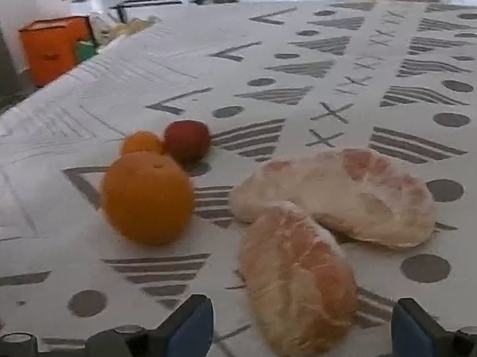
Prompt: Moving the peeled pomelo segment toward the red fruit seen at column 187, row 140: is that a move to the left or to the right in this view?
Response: left

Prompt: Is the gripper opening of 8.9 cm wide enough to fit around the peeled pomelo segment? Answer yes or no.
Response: yes

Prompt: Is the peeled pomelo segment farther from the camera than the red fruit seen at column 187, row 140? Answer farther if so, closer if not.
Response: closer

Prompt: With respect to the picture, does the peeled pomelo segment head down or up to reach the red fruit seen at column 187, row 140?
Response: up

